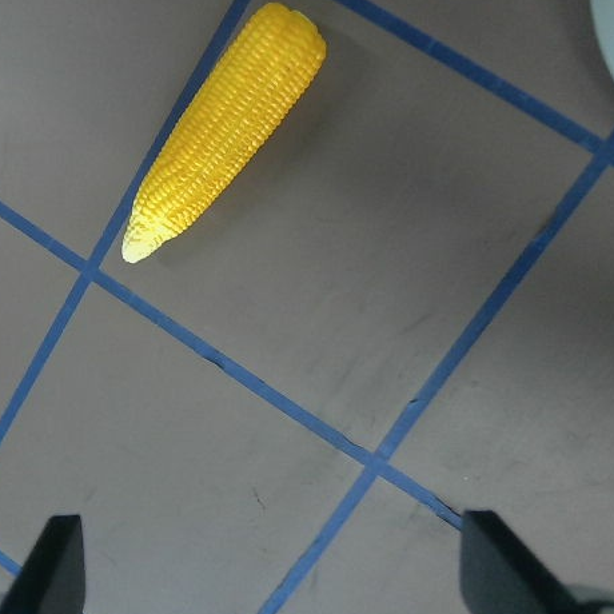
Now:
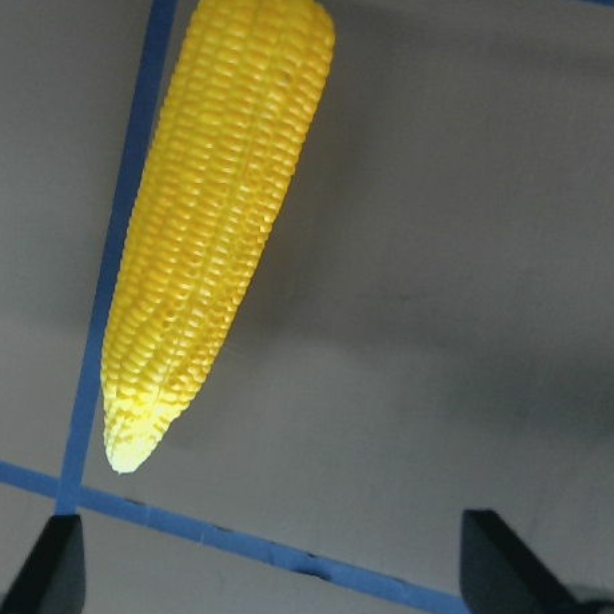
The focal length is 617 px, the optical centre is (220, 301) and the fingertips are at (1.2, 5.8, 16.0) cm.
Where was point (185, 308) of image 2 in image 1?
[192, 176]
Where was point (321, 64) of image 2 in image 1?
[310, 68]
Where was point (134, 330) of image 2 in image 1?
[161, 179]
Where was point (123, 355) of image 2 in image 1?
[150, 191]
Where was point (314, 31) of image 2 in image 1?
[311, 49]
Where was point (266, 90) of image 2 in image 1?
[274, 72]
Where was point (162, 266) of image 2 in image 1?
[188, 148]
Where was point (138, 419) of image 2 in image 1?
[146, 231]
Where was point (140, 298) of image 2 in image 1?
[171, 162]
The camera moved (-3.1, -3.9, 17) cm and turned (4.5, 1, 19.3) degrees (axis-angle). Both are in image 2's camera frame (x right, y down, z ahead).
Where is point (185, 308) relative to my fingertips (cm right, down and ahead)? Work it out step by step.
In image 1: (192, 176)
Lens distortion: small
With the camera's turn undone = (192, 176) rotated by (-4.5, -1, -19.3) degrees = (150, 243)
Shift in y = 243 - 308 = -65 px
Pixels from centre = 243 - 301 = -58 px
Depth = (focal length * move down - pixels from centre * move ahead) / shift = (617 * (-3.9) - (-58) * 17) / (-65) = (-2406.3 - (-986)) / (-65) = -1420.3 / (-65) = 21.9 cm
Right of the camera = (x - centre x) * depth / focal length = (185 - 220) * 21.9 / 617 = -1.2 cm
Down from the camera = (y - centre y) * depth / focal length = (308 - 301) * 21.9 / 617 = 0.2 cm
From the fingertips = (right, down, depth) - fingertips = (-1.2, 0.2, 21.9) - (1.2, 5.8, 16.0) = (-2.4, -5.6, 5.9) cm
Between the fingers? no
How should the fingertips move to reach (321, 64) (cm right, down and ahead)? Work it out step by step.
In image 1: (310, 68)
Lens distortion: small
With the camera's turn undone = (310, 68) rotated by (-4.5, -1, -19.3) degrees = (225, 107)
Shift in x = 225 - 321 = -96 px
Pixels from centre = 225 - 220 = 5 px
Depth = (focal length * move right - pixels from centre * move ahead) / shift = (617 * (-3.1) - 5 * 17) / (-96) = (-1912.7 - 85) / (-96) = -1997.7 / (-96) = 20.8 cm
Right of the camera = (x - centre x) * depth / focal length = (321 - 220) * 20.8 / 617 = 3.4 cm
Down from the camera = (y - centre y) * depth / focal length = (64 - 301) * 20.8 / 617 = -8.0 cm
From the fingertips = (right, down, depth) - fingertips = (3.4, -8.0, 20.8) - (1.2, 5.8, 16.0) = (2.2, -13.8, 4.8) cm
Between the fingers? no
